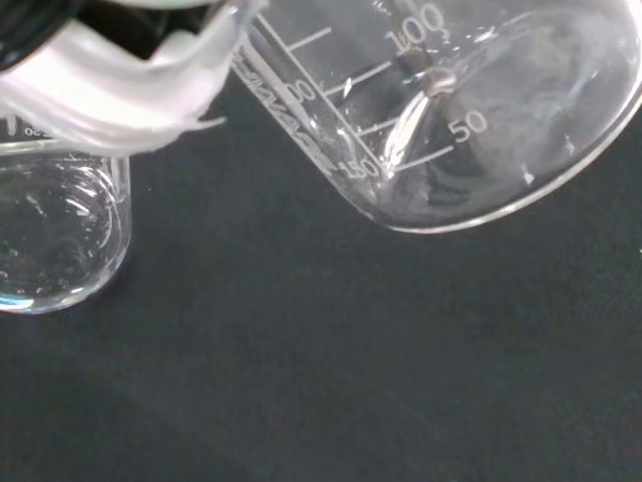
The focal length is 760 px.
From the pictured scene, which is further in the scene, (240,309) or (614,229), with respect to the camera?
(614,229)

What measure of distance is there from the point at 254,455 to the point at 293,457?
1.3 centimetres

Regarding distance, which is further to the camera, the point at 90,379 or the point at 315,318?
the point at 315,318

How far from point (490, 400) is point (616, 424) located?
0.05m

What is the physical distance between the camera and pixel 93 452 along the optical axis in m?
0.24

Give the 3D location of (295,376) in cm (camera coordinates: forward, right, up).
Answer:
(27.1, -0.9, -4.8)

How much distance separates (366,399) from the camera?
0.893 feet

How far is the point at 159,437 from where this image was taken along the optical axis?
0.25 m

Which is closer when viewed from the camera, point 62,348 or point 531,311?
point 62,348

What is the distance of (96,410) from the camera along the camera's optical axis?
250 mm

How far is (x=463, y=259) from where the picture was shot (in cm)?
31.1

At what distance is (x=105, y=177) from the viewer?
28.1 centimetres

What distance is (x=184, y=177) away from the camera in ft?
0.99

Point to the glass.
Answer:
[30, 232]

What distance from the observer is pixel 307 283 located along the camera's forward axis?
0.951 feet

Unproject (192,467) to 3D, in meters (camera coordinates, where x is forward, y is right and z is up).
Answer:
(0.248, -0.041, -0.073)

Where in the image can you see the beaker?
(472, 84)

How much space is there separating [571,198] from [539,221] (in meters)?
0.02

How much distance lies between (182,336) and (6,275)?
0.06 metres
